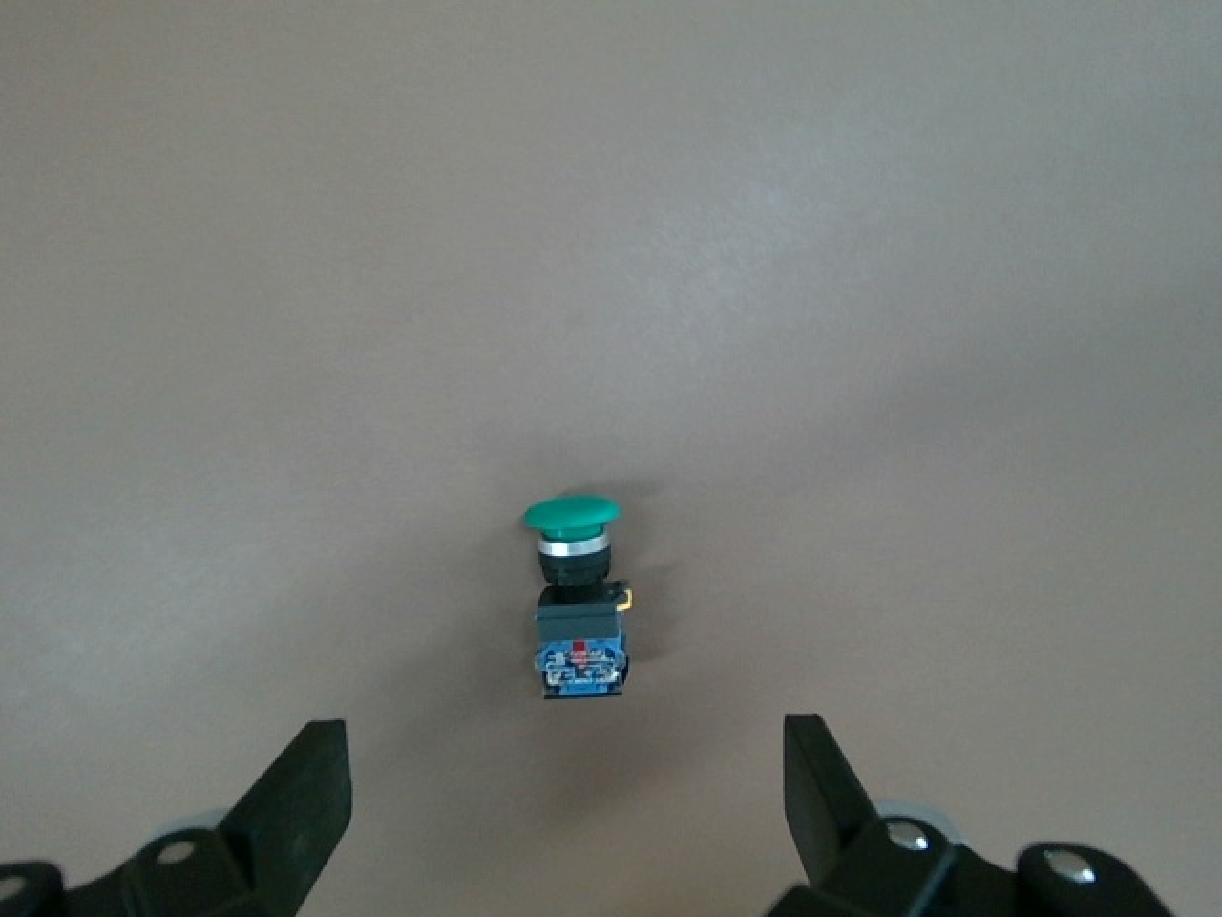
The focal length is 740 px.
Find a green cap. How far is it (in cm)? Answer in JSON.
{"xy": [575, 516], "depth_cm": 29.0}
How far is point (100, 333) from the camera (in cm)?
31.5
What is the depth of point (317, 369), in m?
0.314
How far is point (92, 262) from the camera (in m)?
0.312
